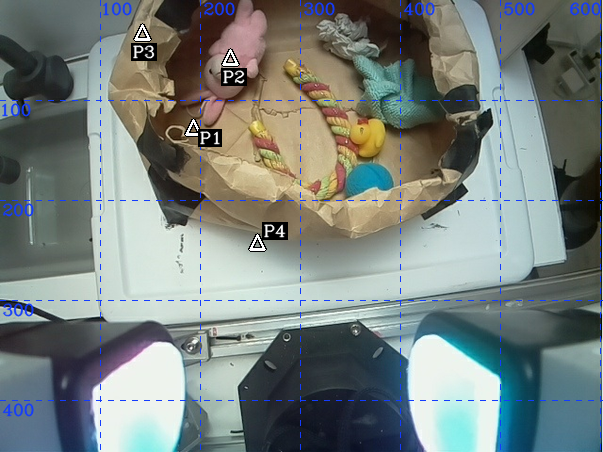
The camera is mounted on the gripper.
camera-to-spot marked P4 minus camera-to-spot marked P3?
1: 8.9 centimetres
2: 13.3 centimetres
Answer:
1: 8.9 centimetres
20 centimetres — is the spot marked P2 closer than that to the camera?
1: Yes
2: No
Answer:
2: No
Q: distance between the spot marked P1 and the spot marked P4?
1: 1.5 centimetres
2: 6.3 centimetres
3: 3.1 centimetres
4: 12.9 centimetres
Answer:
4: 12.9 centimetres
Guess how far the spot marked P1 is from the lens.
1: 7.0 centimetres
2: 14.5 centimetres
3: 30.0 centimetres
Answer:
3: 30.0 centimetres
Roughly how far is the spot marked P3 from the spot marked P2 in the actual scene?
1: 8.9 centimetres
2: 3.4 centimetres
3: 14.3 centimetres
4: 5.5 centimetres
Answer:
1: 8.9 centimetres
